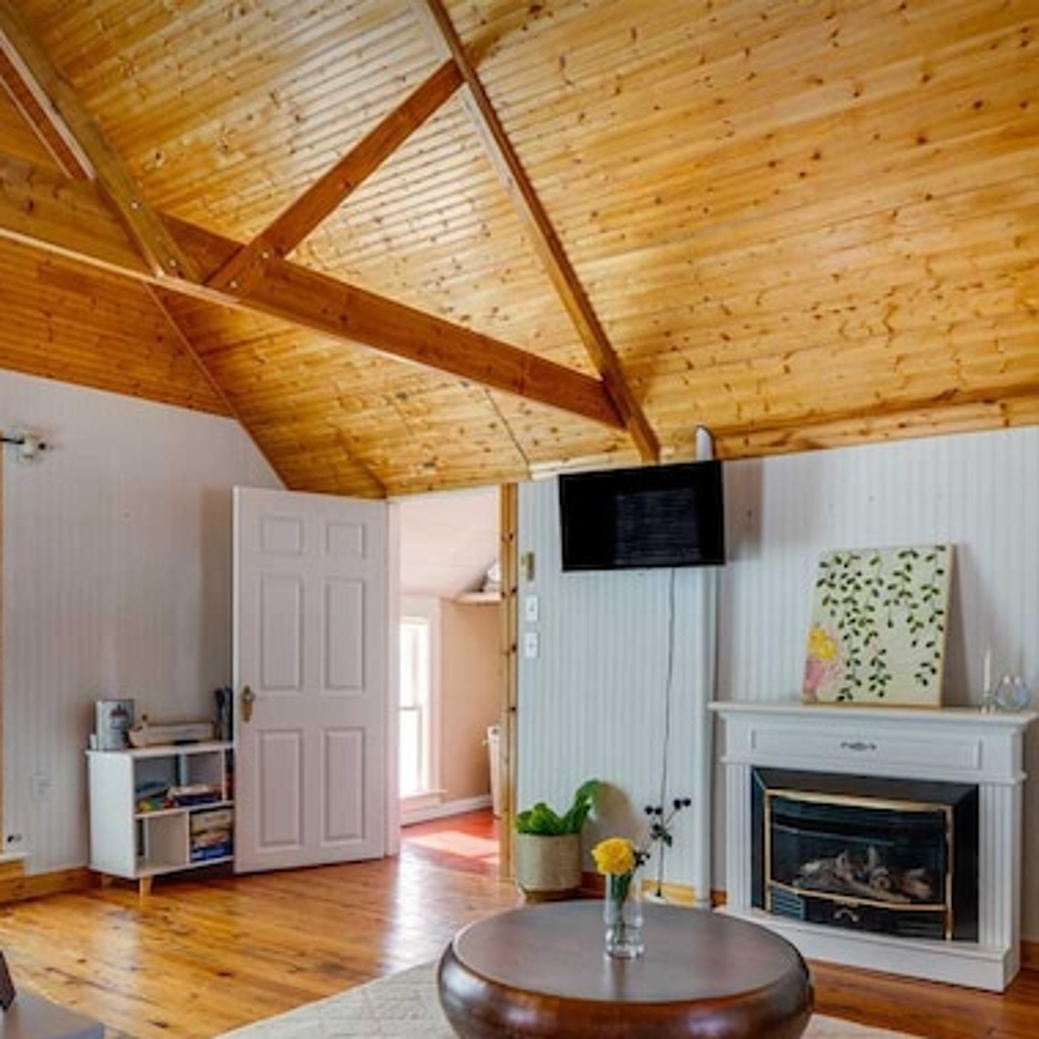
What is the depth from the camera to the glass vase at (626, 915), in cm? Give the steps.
Opposite edges: (622, 873), (625, 958)
Actual size across the view ≈ 24.2 cm
Apparent size = √((625 − 622)² + (958 − 873)²) = 85 px
Focal length ≈ 1020 px
Depth = focal length × actual size ÷ apparent size = 1020 × 24.2 ÷ 85 = 290.4 cm
